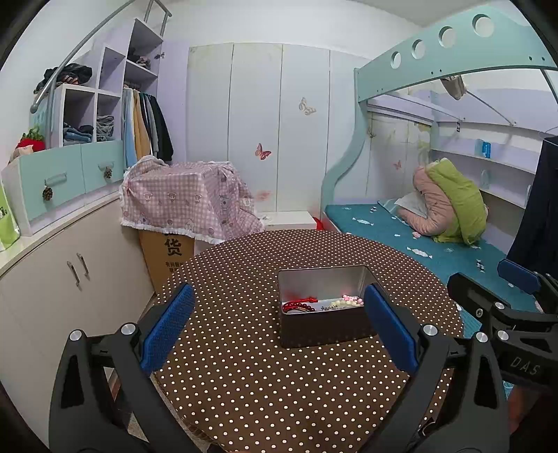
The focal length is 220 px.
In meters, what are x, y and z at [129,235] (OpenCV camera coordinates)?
(-0.811, 0.062, 0.958)

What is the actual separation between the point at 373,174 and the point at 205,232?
4.838 feet

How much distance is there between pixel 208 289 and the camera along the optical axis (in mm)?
364

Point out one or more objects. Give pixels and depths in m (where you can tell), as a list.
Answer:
- metal tin (324, 329): 0.240 m
- red bracelet (300, 305)

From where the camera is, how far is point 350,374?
0.203 meters

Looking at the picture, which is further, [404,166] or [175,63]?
[404,166]

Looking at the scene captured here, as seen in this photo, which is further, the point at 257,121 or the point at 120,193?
the point at 257,121

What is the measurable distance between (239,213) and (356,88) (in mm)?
1378

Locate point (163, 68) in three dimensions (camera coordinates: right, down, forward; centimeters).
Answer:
(-91.7, -123.5, 116.9)

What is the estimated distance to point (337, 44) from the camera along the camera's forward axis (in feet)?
4.216

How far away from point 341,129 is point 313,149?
0.293 m

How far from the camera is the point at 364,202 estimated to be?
5.941 feet

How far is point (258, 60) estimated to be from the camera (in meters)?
1.321

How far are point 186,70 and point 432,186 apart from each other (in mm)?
2019

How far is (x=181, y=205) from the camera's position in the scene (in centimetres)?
98.0

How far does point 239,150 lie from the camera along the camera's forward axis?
158.7 centimetres

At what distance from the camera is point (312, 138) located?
62.82 inches

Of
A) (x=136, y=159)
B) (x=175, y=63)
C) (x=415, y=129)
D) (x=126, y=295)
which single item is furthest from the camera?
(x=415, y=129)
